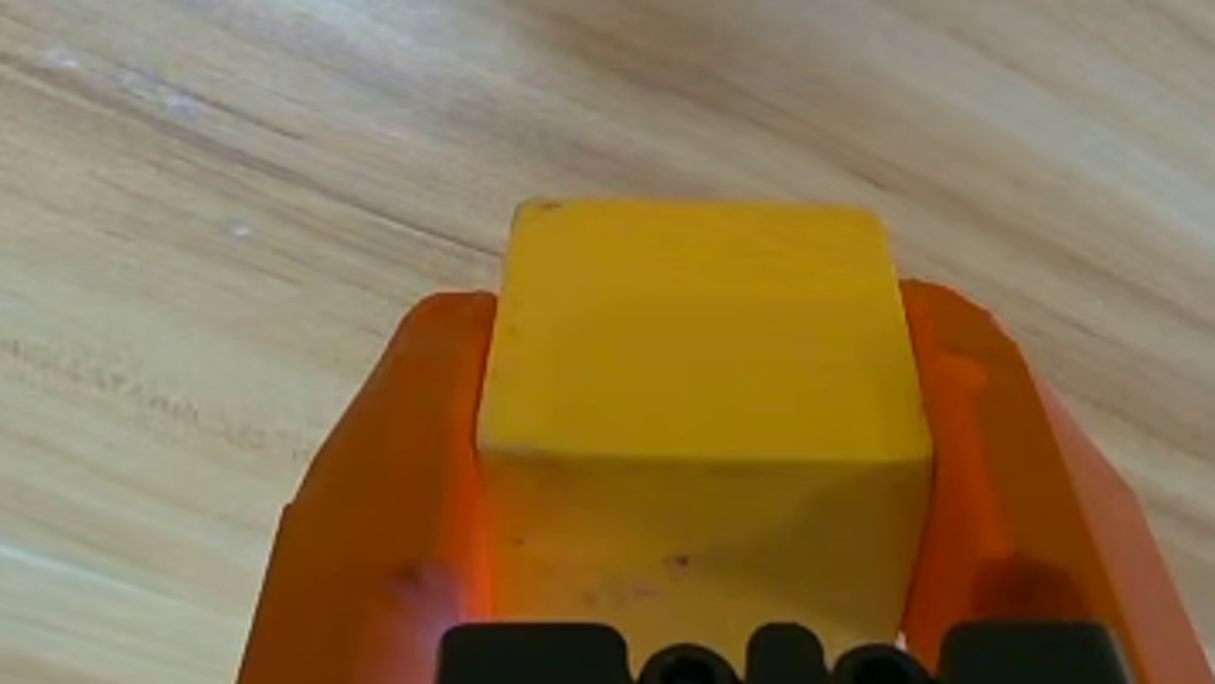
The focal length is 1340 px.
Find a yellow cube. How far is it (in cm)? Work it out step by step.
Position in the image: (706, 427)
Endpoints: (478, 433), (927, 433)
Size in pixels = 927 − 478 = 449 px
Physical size ≈ 4.0 cm
Depth = focal length × physical size / size in pixels = 1340 × 4.0 / 449 = 11.9 cm
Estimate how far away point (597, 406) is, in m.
0.123
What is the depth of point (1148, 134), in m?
0.225
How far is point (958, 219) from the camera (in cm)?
23.1
